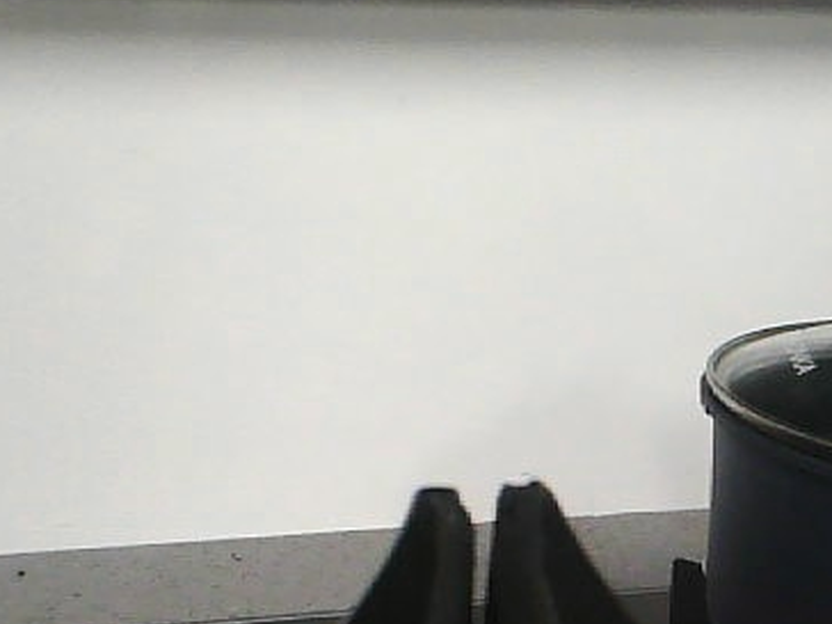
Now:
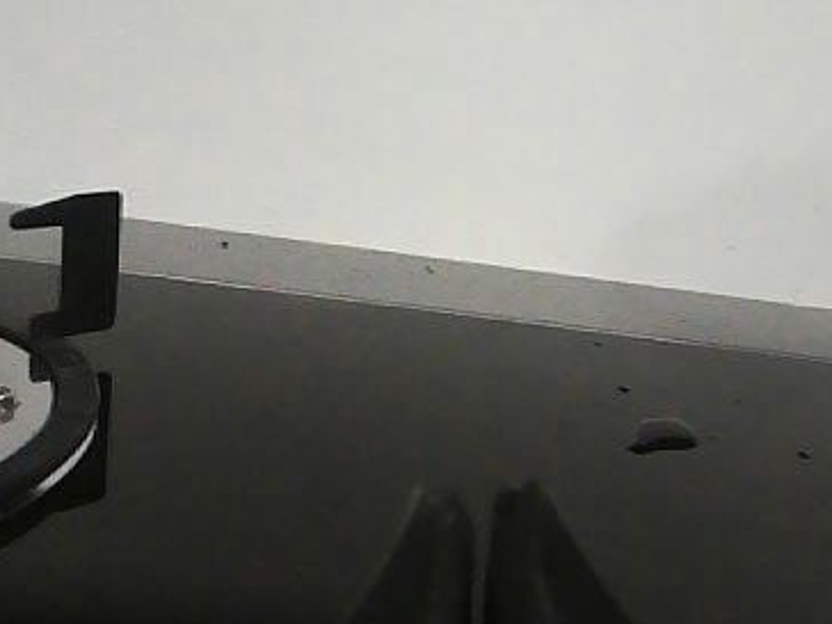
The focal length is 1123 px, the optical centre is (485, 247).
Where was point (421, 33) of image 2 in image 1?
[193, 331]
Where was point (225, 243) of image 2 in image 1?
[21, 572]
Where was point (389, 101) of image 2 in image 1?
[171, 400]
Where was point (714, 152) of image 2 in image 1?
[491, 390]
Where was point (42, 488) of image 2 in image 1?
out of view
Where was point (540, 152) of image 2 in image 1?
[328, 419]
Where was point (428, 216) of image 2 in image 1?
[228, 500]
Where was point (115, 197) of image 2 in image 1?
out of view
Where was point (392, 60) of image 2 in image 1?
[167, 362]
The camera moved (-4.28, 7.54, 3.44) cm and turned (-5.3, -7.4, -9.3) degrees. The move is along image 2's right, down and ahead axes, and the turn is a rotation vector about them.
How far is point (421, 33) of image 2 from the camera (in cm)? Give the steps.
Same point in image 1: (193, 331)
Lens distortion: small
Corrected for the turn = (193, 331) rotated by (5.3, 7.4, 9.3) degrees = (342, 191)
Disparity in y = 191 - 33 = 158 px
Pixels from centre = 191 - 247 = -56 px
Depth = (focal length · move down - pixels from centre · move ahead) / disparity = (1123 · 7.54 - (-56) · 3.44) / 158 = (8467.42 - (-192.64)) / 158 = 8660.06 / 158 = 54.8 cm
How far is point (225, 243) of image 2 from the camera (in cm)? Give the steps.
Same point in image 1: (21, 572)
Lens distortion: small
Corrected for the turn = (21, 572) rotated by (5.3, 7.4, 9.3) degrees = (155, 388)
Disparity in y = 388 - 243 = 145 px
Pixels from centre = 388 - 247 = 141 px
Depth = (focal length · move down - pixels from centre · move ahead) / disparity = (1123 · 7.54 - 141 · 3.44) / 145 = (8467.42 - 485.04) / 145 = 7982.38 / 145 = 55.1 cm
